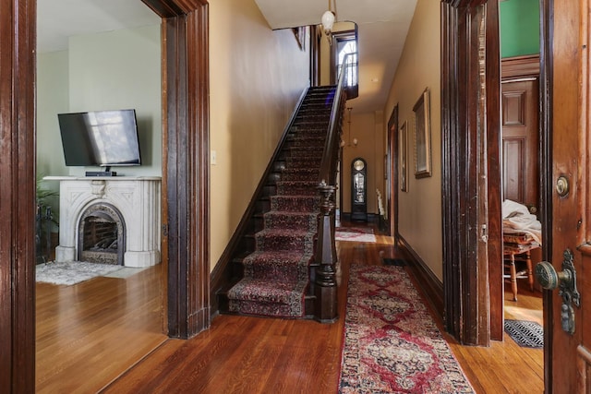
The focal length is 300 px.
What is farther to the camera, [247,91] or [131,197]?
[131,197]

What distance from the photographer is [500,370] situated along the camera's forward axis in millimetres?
1643

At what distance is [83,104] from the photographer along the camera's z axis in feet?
14.2

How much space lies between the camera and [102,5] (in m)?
3.56

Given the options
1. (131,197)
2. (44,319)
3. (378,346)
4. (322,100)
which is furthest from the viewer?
(322,100)

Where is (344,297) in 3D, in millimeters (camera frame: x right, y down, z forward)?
(467, 952, 2809)

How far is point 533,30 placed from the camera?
306 centimetres

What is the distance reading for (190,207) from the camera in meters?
2.09

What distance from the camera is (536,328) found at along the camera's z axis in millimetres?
2127

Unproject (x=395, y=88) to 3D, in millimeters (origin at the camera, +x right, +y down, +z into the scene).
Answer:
(1758, -1912, 5211)

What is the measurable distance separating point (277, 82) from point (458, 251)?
3416mm

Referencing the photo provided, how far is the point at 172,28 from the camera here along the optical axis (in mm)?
2078

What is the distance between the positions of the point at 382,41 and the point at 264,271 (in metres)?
3.33

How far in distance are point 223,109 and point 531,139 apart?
3.13m

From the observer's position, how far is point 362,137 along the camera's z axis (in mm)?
9258

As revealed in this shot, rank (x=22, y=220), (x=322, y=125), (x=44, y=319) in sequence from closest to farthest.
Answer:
(x=22, y=220), (x=44, y=319), (x=322, y=125)

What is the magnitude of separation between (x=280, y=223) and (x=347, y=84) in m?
5.08

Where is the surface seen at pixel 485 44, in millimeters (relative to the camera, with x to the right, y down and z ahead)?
(1235, -992, 1933)

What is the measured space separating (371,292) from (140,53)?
433cm

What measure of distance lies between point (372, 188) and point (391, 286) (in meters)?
6.25

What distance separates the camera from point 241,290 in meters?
2.45

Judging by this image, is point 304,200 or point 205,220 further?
point 304,200

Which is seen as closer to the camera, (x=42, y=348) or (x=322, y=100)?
(x=42, y=348)
